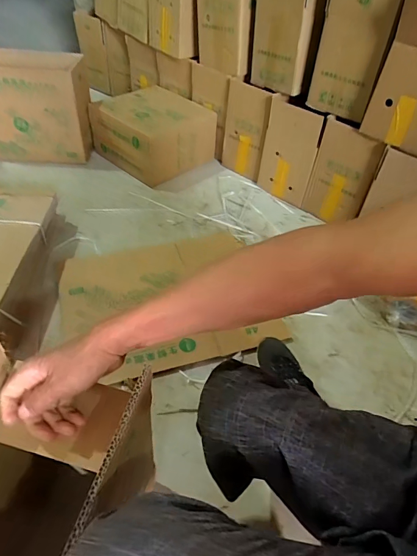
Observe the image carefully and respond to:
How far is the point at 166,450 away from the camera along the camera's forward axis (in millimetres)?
758

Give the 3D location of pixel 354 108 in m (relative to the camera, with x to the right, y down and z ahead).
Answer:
(0.423, -0.492, 1.103)

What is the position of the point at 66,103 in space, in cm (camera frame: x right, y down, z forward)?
(-49.5, -60.8, 132.9)

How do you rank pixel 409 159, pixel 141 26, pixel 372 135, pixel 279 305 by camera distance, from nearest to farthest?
pixel 279 305, pixel 409 159, pixel 372 135, pixel 141 26

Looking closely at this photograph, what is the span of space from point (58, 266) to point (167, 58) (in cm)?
99.9

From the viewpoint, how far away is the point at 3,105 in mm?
1327

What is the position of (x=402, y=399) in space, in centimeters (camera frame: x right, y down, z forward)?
(45.2, 28.3, 88.6)

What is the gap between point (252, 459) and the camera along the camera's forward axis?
0.413 metres

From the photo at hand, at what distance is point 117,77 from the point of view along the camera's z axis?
1928 millimetres

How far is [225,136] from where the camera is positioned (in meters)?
1.526

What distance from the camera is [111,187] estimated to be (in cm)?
140.4

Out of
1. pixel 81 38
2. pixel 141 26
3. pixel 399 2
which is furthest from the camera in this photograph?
pixel 81 38

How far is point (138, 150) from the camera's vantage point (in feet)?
4.531

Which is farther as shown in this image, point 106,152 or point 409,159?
point 106,152

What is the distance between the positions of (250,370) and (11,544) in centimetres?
55.8

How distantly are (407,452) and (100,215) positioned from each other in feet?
3.713

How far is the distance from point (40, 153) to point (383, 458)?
1537 mm

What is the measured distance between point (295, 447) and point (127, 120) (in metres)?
1.240

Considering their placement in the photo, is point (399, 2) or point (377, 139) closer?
point (399, 2)

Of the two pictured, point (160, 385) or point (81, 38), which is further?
point (81, 38)

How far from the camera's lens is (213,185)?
4.756ft

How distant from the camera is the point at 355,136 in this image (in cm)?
112.2

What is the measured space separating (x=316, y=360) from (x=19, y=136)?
4.328 ft
